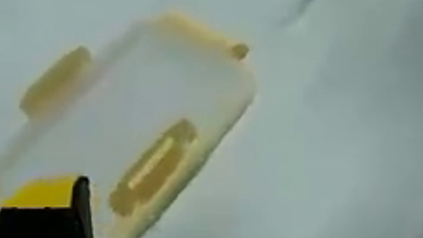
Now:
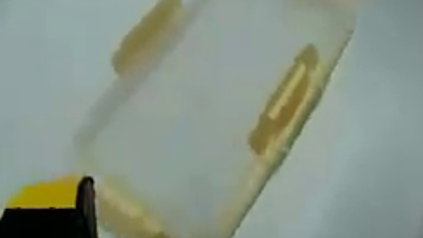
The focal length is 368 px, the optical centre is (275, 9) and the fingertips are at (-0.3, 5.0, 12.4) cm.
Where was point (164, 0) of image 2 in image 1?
[72, 54]
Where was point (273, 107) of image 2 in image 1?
[133, 177]
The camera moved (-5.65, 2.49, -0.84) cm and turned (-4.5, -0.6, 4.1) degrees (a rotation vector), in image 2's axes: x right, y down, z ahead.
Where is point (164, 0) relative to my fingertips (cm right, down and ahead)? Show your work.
Match in image 1: (72, 54)
Lens distortion: too large to triangulate
Depth ≈ 21.3 cm
Right of the camera ≈ -6.6 cm
Down from the camera ≈ -0.5 cm
From the fingertips = (right, down, depth) - fingertips = (-6.6, -0.5, 21.3) - (-0.3, 5.0, 12.4) = (-6.3, -5.5, 8.9) cm
Is that point where the fingertips would close? no
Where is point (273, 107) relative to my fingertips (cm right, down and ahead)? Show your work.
Match in image 1: (133, 177)
Lens distortion: too large to triangulate
Depth ≈ 15.8 cm
Right of the camera ≈ -0.1 cm
Down from the camera ≈ 4.4 cm
From the fingertips = (right, down, depth) - fingertips = (-0.1, 4.4, 15.8) - (-0.3, 5.0, 12.4) = (0.2, -0.6, 3.4) cm
Is that point where the fingertips would close? no
